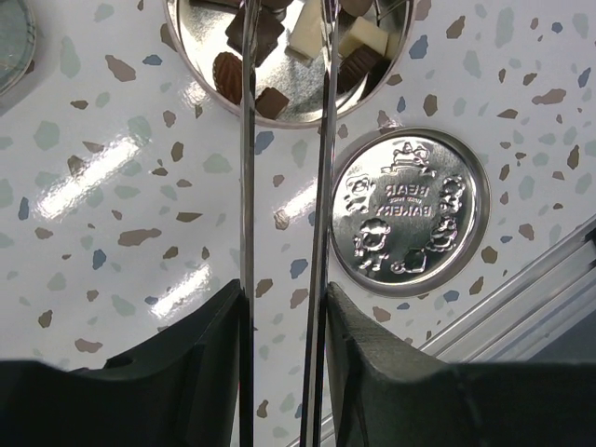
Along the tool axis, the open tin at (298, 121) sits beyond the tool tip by fourteen centimetres.
